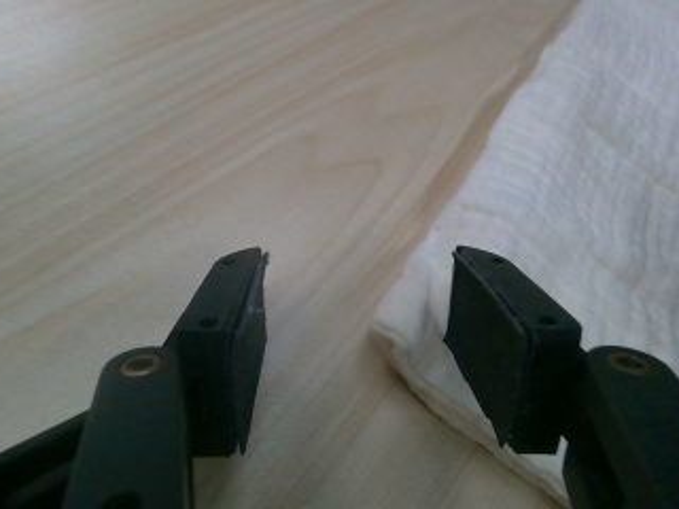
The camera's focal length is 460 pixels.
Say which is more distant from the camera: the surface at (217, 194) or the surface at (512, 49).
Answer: The surface at (512, 49)
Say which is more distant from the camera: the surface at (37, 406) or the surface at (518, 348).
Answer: The surface at (37, 406)
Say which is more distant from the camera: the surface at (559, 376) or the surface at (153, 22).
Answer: The surface at (153, 22)
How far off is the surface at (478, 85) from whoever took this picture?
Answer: Roughly 0.193 m
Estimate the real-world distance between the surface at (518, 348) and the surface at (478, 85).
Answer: Roughly 0.149 m
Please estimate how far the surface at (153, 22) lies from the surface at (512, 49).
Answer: Roughly 0.154 m
